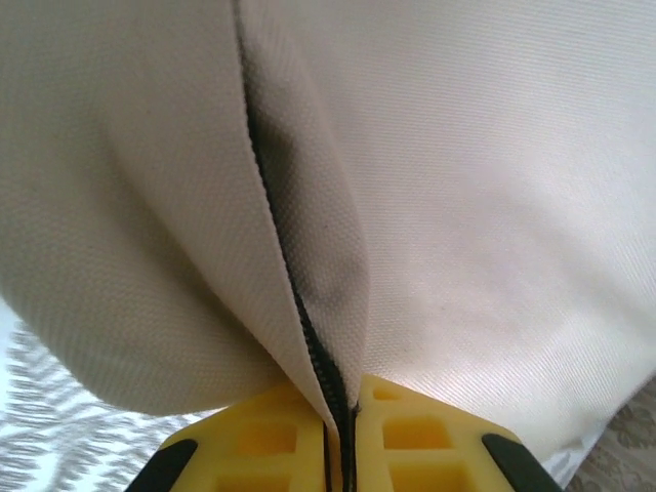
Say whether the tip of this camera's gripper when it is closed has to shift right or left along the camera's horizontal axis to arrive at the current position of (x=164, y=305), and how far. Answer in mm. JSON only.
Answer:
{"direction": "left", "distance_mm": 38}

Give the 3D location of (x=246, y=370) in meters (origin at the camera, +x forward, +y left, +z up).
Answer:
(0.092, 0.020, -0.029)

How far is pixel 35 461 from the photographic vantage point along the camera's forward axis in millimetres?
105

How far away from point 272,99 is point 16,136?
0.049 m

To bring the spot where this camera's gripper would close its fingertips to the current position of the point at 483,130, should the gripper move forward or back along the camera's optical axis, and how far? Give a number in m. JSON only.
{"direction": "forward", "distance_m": 0.036}

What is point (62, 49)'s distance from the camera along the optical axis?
0.242 feet

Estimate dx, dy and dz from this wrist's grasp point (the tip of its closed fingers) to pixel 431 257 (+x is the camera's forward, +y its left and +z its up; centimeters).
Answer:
(4.7, -3.3, 3.0)

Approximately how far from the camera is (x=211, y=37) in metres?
0.074

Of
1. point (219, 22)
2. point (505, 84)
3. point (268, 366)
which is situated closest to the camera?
point (219, 22)

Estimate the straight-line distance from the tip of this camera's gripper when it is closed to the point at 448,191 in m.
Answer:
0.076

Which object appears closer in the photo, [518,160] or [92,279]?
[92,279]

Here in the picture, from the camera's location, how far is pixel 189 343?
8.7 centimetres

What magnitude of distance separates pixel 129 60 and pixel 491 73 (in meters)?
0.102

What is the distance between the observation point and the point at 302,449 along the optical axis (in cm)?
6.1

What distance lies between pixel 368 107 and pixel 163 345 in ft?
0.269

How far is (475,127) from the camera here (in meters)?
0.129

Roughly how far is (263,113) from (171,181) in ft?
0.075

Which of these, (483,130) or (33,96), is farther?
(483,130)

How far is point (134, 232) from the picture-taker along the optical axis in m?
0.084

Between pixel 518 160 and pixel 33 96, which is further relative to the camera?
pixel 518 160

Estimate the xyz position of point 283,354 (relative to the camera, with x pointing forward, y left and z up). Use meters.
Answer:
(0.079, 0.009, -0.021)

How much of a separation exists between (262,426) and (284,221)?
0.128 ft

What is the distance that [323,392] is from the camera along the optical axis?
8.1 cm

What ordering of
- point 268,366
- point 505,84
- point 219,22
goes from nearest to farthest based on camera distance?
point 219,22, point 268,366, point 505,84

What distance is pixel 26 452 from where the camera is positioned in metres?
0.102

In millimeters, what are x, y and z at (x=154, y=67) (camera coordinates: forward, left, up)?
(75, 34, 34)

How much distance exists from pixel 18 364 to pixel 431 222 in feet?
0.396
